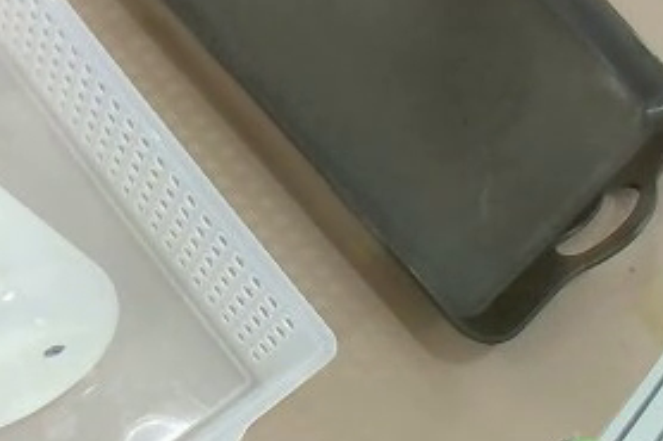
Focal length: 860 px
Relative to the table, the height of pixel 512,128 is 0 millimeters.
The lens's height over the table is 413 millimeters.
